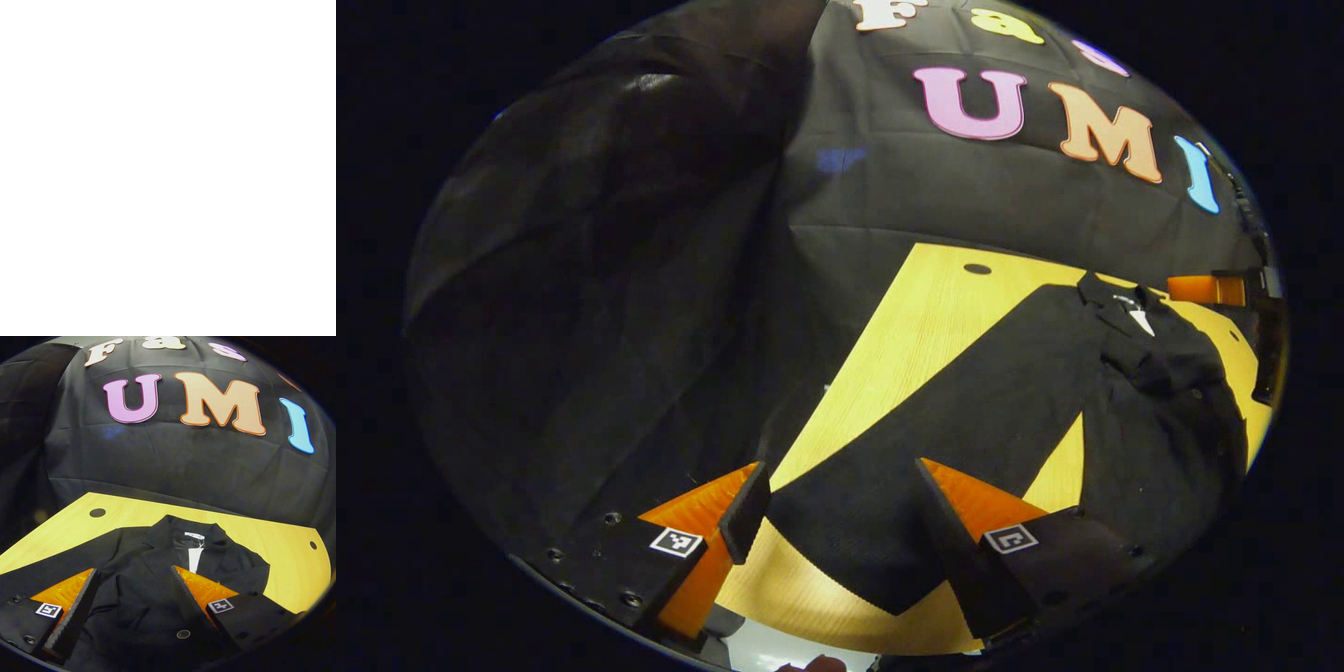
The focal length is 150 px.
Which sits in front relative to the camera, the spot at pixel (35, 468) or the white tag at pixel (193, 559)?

Between the spot at pixel (35, 468) and the white tag at pixel (193, 559), the one that comes first in depth is the white tag at pixel (193, 559).

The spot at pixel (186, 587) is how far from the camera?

The image puts the spot at pixel (186, 587) at a depth of 4.0in.

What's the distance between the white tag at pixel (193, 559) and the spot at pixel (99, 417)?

The distance from the white tag at pixel (193, 559) to the spot at pixel (99, 417) is 31.5in.

